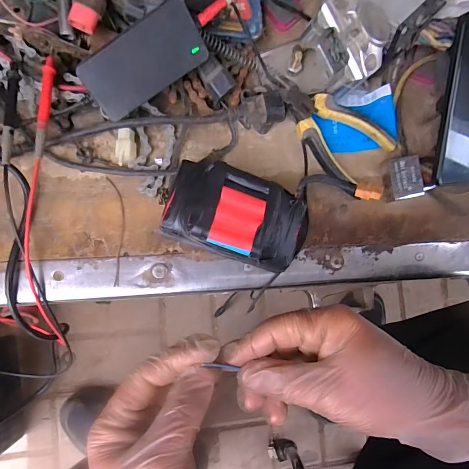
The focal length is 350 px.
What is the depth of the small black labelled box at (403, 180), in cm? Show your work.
Opposite edges: (402, 156), (408, 198)
Physical size ≈ 4.9 cm
Size in the image = √((408 - 402)² + (198 - 156)²) = 42 px
Depth = focal length · physical size / size in the image = 350 · 4.9 / 42 = 40.8 cm
